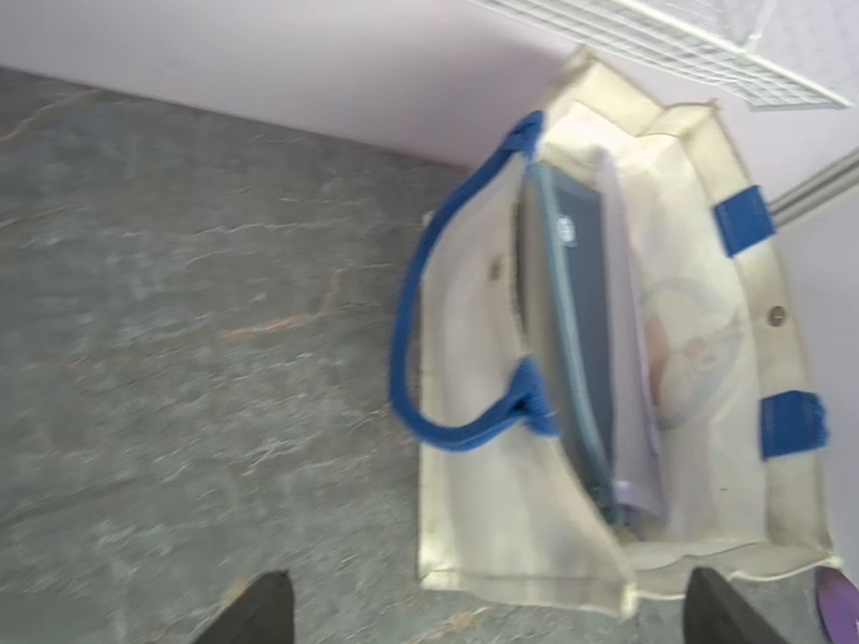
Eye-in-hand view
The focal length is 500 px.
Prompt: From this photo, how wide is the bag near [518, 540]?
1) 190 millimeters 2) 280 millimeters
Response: 2)

